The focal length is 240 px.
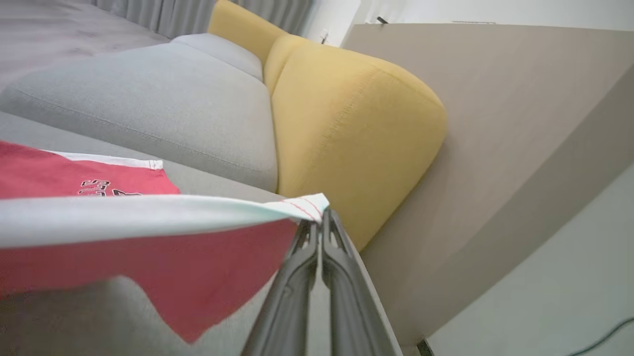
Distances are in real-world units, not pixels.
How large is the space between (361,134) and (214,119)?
1.248 feet

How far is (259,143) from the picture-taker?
2.219ft

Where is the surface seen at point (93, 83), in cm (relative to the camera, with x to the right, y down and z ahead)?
(-47.1, -24.1, 49.5)

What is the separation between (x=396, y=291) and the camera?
2.088ft

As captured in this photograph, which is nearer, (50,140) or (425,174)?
(50,140)

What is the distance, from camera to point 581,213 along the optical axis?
537mm

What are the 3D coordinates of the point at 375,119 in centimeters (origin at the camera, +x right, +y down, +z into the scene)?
(12.3, -16.5, 51.6)

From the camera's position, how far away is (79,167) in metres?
0.264

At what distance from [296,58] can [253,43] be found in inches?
59.97

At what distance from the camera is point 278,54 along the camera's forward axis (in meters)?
1.719

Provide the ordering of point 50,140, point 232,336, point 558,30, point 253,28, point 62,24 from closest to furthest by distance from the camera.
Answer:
point 232,336, point 50,140, point 558,30, point 62,24, point 253,28

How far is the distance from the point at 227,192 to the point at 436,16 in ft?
4.779

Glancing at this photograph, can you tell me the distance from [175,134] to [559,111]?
74.9 cm

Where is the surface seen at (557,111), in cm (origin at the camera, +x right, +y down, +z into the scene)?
(44.0, -15.8, 42.6)

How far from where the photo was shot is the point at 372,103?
505 millimetres

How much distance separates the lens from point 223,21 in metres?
2.249

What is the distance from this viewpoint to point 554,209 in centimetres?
51.1

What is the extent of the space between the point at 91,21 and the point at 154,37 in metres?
0.613

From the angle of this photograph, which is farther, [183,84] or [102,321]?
[183,84]

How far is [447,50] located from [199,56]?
1.032 metres

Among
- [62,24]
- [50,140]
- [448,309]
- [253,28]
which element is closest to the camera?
[50,140]

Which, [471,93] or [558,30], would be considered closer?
[558,30]

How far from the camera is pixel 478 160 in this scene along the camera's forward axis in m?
0.538
